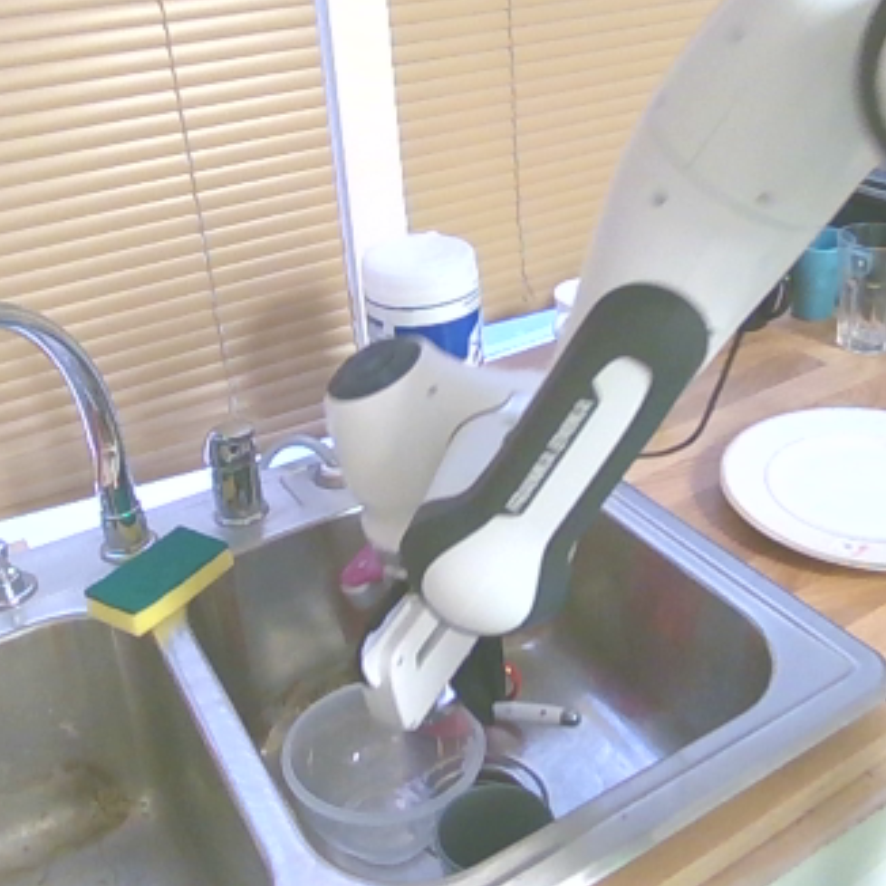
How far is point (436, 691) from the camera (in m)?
0.76
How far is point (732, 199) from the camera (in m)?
0.49
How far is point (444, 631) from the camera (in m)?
0.76
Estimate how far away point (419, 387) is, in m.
0.67
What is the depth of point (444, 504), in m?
0.60
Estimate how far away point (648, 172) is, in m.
0.51
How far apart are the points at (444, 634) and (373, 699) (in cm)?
6.5
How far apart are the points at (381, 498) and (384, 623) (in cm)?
8.9
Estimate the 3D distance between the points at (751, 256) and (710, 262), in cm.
1.9
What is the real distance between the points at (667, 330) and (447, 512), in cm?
17.1
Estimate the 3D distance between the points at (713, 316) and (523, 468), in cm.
12.6
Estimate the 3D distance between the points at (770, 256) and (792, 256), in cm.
1.5
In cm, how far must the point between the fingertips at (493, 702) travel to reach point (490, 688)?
3.5
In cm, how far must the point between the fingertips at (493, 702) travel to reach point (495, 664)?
4.7
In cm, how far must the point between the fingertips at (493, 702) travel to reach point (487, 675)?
4.8
